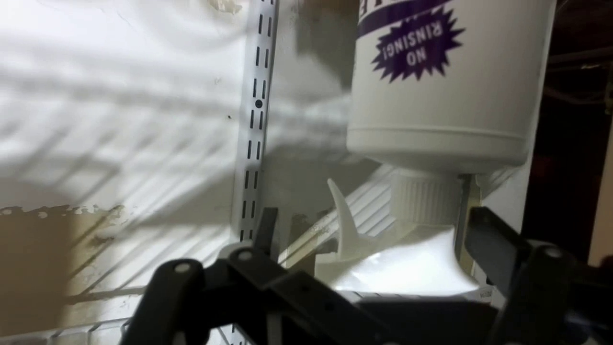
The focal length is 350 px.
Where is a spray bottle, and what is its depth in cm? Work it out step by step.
Location: (440, 105)
Edges: (348, 127), (526, 158)
Size in the image = √((526 − 348)² + (158 − 127)²) = 181 px
Physical size ≈ 7.2 cm
Distance from the camera = focal length × physical size ÷ size in the image = 350 × 7.2 ÷ 181 = 13.9 cm
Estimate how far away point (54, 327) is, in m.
0.306
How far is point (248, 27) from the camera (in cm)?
35.5
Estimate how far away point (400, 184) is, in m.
0.164
